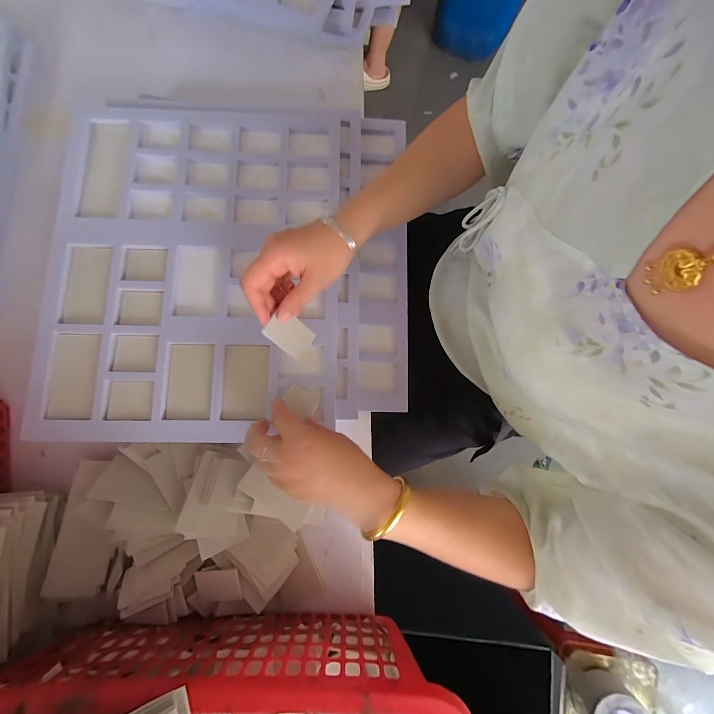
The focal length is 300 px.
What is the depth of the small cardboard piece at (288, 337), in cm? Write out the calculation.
Edge pixels: (270, 318), (313, 353)
Physical span ≈ 5.9 cm
Span in the image = √((313 - 270)² + (353 - 318)²) = 55 px
Depth = focal length × physical span / span in the image = 300 × 5.9 / 55 = 32.2 cm
